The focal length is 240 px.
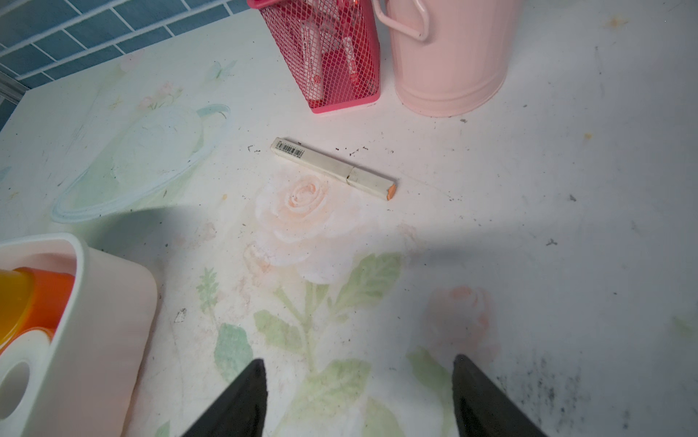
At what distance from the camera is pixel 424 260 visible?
0.562 ft

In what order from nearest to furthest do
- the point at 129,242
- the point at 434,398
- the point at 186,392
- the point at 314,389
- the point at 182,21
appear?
the point at 434,398 → the point at 314,389 → the point at 186,392 → the point at 129,242 → the point at 182,21

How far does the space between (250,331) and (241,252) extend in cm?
6.4

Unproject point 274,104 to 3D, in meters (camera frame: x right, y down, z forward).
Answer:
(-0.087, -0.127, 0.275)

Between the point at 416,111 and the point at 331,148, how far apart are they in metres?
0.081

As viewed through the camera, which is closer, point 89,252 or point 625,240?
point 625,240

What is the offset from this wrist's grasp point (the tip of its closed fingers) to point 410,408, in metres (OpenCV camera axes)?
(0.034, 0.049, 0.049)

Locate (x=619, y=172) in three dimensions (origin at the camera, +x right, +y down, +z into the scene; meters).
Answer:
(0.170, -0.032, 0.156)

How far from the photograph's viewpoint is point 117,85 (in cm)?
41.5

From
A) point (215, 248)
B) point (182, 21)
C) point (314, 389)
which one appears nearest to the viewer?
point (314, 389)

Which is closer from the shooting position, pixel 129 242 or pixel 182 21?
pixel 129 242

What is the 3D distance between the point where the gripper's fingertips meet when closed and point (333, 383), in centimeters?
8.1

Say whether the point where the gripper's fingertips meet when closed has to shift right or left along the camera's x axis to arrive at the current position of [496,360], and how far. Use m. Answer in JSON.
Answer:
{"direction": "right", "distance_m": 0.082}

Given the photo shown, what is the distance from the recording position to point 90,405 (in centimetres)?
16.4

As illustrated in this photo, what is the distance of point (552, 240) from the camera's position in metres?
0.154

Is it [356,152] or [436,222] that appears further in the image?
[356,152]

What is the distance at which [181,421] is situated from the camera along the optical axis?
180 millimetres

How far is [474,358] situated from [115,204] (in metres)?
0.404

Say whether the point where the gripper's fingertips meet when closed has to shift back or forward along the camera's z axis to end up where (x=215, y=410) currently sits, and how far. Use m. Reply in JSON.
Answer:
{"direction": "back", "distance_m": 0.026}

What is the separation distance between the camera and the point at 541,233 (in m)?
0.157

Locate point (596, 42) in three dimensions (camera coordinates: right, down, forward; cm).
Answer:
(19.0, -13.4, 19.1)

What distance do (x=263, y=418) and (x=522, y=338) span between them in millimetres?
141

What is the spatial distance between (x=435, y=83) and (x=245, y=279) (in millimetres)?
208

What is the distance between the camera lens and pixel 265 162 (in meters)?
0.248

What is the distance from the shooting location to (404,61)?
180mm

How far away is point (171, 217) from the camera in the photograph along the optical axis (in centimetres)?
25.9

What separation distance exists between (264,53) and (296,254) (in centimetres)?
26.7
